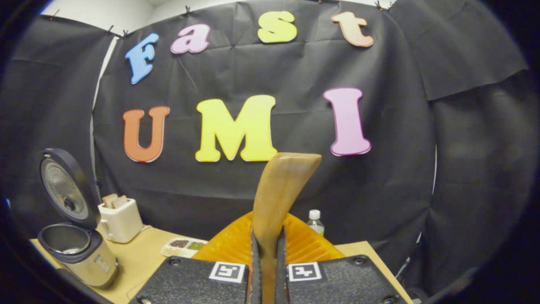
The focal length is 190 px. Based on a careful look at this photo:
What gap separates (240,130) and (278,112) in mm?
170

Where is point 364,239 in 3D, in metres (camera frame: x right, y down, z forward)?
(0.436, 0.466, 0.688)

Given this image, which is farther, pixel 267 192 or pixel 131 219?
pixel 131 219

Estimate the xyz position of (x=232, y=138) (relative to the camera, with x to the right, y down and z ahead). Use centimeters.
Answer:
(-15.0, -5.8, 71.7)

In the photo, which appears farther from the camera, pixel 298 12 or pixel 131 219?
pixel 298 12

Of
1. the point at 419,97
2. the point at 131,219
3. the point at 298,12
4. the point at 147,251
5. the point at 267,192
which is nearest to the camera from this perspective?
the point at 267,192

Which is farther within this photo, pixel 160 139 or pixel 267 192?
pixel 160 139

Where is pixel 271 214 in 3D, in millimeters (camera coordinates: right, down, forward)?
(1, 38, 94)

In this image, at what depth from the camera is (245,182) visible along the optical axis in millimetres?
711

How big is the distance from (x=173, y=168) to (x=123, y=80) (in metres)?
0.684

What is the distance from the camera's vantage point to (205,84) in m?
0.725

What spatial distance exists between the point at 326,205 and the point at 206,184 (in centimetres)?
49.3

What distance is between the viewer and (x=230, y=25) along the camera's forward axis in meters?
0.695

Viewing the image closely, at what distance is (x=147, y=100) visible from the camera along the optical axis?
72.9cm

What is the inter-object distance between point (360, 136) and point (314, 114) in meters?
0.205

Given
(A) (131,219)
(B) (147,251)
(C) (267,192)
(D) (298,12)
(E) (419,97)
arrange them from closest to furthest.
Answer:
(C) (267,192), (B) (147,251), (A) (131,219), (E) (419,97), (D) (298,12)

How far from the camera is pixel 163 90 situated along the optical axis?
2.394 feet

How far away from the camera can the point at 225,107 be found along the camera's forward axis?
721 mm

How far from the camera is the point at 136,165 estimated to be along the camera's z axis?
2.365 feet

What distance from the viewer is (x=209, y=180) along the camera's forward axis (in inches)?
28.34

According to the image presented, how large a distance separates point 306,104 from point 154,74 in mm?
775

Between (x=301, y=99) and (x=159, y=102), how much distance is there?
0.652 meters

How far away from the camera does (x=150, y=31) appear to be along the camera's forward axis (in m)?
0.711
